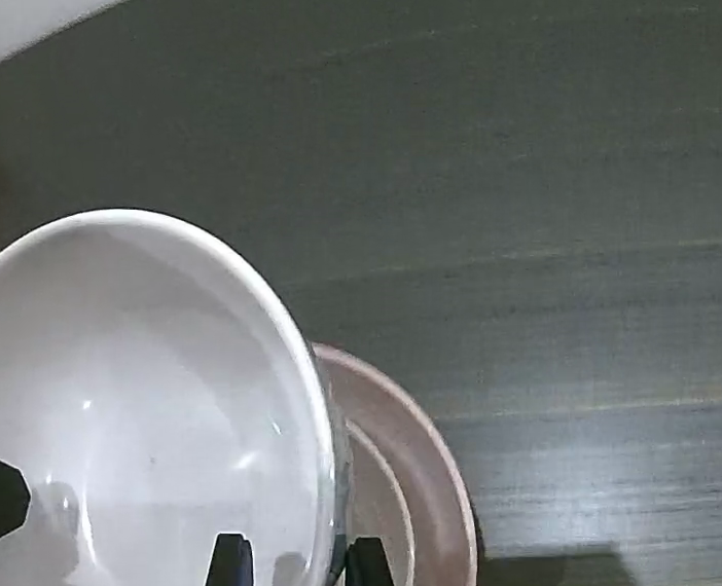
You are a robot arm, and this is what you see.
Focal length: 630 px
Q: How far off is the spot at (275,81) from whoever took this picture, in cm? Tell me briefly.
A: Around 36.4 cm.
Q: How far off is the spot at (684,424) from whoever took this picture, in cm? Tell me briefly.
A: Around 22.5 cm.
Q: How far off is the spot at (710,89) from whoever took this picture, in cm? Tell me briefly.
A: Around 27.7 cm.
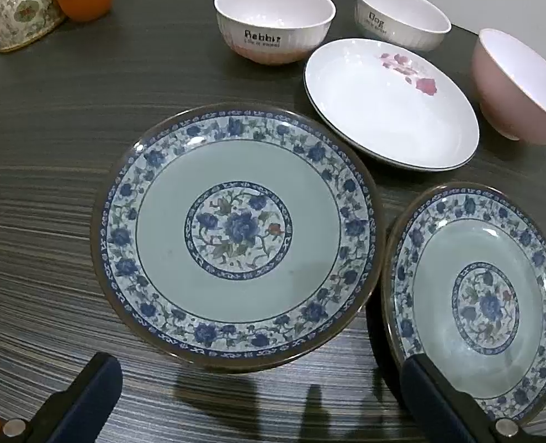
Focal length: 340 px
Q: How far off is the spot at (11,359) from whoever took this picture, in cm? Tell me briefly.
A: Around 17.3 cm.
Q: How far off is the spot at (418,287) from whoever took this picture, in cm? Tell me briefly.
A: Around 21.9 cm.
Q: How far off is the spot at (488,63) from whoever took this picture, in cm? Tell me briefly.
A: Around 25.6 cm.
